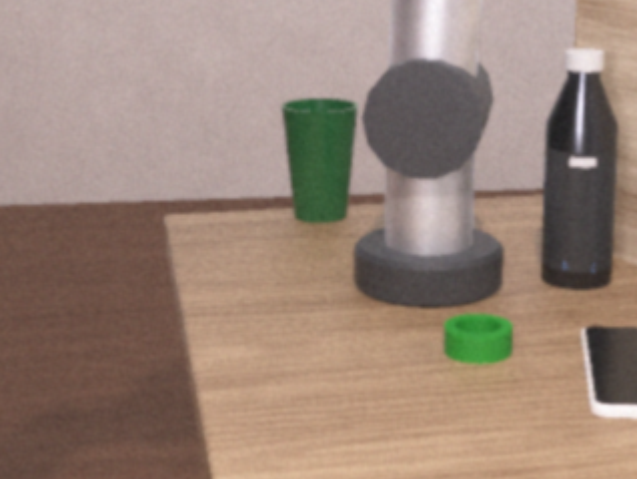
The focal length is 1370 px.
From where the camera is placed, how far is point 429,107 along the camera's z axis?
99.0cm

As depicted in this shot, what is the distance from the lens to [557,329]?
3.216ft

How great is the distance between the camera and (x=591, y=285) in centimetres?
106.2

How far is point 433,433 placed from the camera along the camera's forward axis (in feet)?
2.683

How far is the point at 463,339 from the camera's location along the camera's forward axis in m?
0.919

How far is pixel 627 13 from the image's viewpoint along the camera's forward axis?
3.548 feet

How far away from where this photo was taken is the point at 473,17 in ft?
3.272

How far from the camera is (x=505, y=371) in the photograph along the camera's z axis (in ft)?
2.976

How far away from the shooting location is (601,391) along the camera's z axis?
2.792 feet
